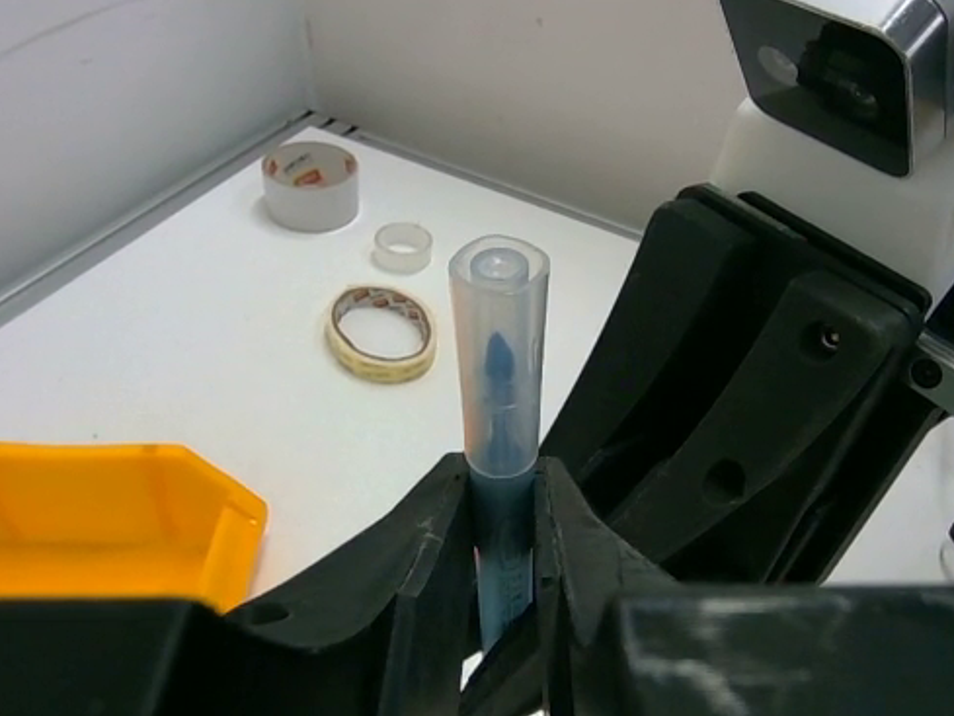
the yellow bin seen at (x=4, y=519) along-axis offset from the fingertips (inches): 4.9
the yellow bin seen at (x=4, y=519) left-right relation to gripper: left
